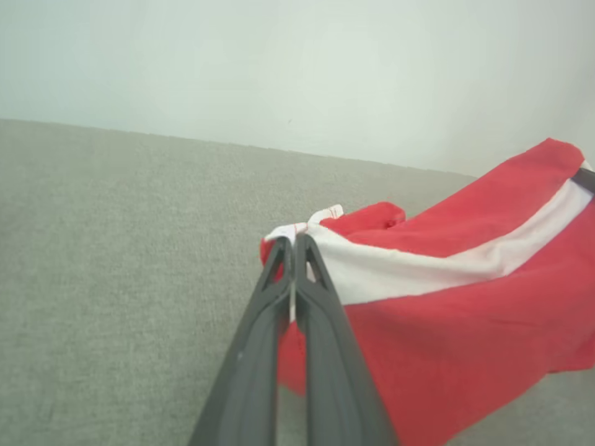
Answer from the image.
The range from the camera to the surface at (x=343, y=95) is 24.4in.
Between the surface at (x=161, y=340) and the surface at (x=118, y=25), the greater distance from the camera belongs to the surface at (x=118, y=25).
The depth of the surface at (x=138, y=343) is 6.3in.
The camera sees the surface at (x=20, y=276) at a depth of 6.7in.
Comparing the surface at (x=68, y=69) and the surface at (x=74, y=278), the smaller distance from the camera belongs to the surface at (x=74, y=278).
